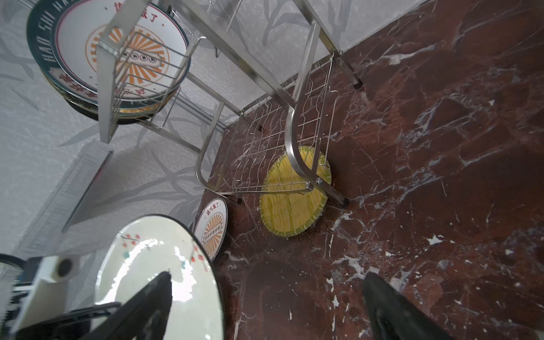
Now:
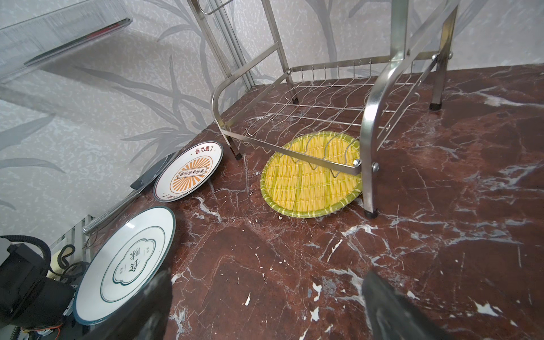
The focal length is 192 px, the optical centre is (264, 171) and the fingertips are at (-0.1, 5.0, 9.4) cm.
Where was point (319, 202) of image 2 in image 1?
[306, 214]
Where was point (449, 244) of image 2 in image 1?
[400, 201]
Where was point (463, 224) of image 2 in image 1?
[404, 180]
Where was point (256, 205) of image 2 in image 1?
[267, 236]
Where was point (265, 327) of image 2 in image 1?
[308, 328]
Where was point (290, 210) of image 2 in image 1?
[289, 231]
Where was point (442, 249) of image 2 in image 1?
[396, 207]
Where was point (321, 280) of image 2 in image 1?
[330, 274]
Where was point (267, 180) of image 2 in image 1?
[266, 213]
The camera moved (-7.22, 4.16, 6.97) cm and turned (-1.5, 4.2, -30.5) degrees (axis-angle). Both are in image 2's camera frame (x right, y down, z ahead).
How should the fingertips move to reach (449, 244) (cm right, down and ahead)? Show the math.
Match in image 1: (400, 201)
Lens distortion: small
With the camera's turn undone = (400, 201) rotated by (1.5, -4.2, 30.5) degrees = (349, 253)
Shift in x = 349 - 449 = -100 px
Pixels from centre = 349 - 264 = 85 px
Depth = (focal length * move right - pixels from centre * move ahead) / shift = (192 * (-7.22) - 85 * 6.97) / (-100) = (-1386.24 - 592.45) / (-100) = -1978.69 / (-100) = 19.8 cm
Right of the camera ~ 19.1 cm
Down from the camera ~ 7.1 cm
From the fingertips = (right, down, depth) - fingertips = (19.1, 7.1, 19.8) - (-0.1, 5.0, 9.4) = (19.2, 2.1, 10.4) cm
Would closing now pinch that exact spot? no
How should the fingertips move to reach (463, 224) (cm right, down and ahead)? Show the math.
Match in image 1: (404, 180)
Lens distortion: small
With the camera's turn undone = (404, 180) rotated by (1.5, -4.2, 30.5) degrees = (362, 238)
Shift in x = 362 - 463 = -101 px
Pixels from centre = 362 - 264 = 98 px
Depth = (focal length * move right - pixels from centre * move ahead) / shift = (192 * (-7.22) - 98 * 6.97) / (-101) = (-1386.24 - 683.06) / (-101) = -2069.3 / (-101) = 20.5 cm
Right of the camera ~ 21.3 cm
Down from the camera ~ 5.3 cm
From the fingertips = (right, down, depth) - fingertips = (21.3, 5.3, 20.5) - (-0.1, 5.0, 9.4) = (21.4, 0.3, 11.1) cm
Would closing now pinch that exact spot? no
